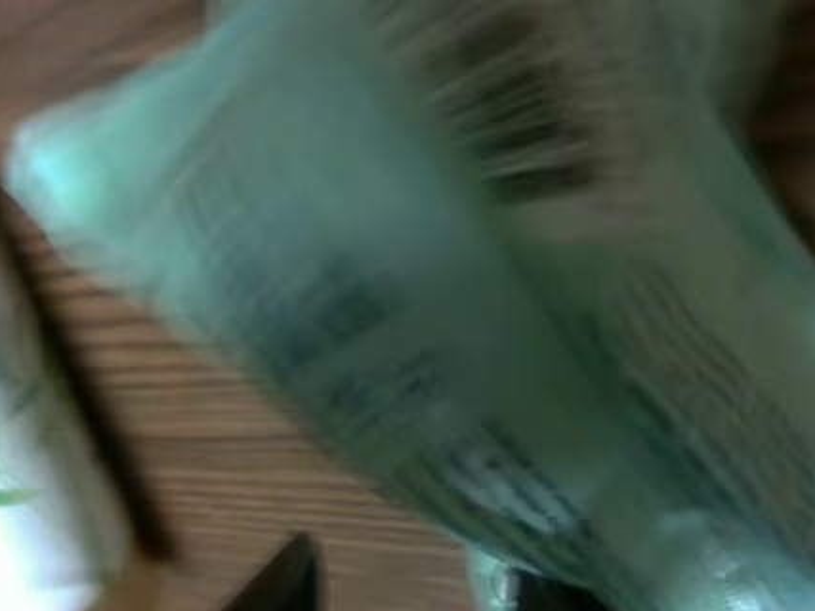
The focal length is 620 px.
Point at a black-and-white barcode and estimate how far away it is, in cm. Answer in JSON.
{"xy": [472, 44], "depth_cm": 7.7}
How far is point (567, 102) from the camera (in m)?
0.078
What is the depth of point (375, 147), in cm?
8.8
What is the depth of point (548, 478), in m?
0.102
